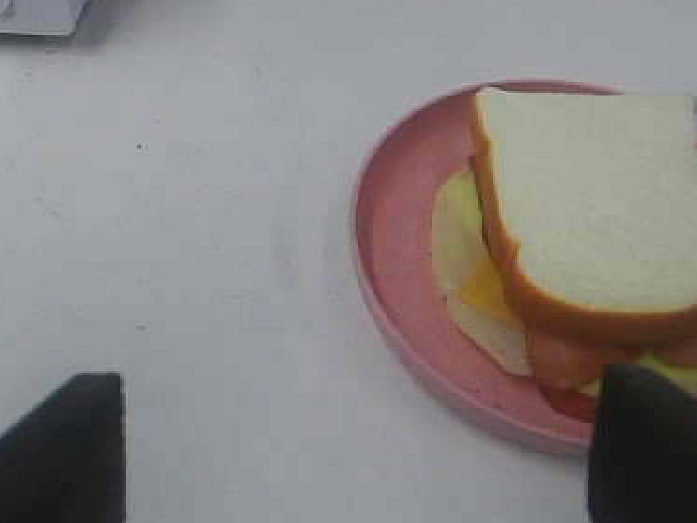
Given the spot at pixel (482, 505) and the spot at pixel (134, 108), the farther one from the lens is the spot at pixel (134, 108).
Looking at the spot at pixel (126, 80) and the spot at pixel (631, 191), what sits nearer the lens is the spot at pixel (631, 191).
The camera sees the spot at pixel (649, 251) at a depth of 0.387 meters.
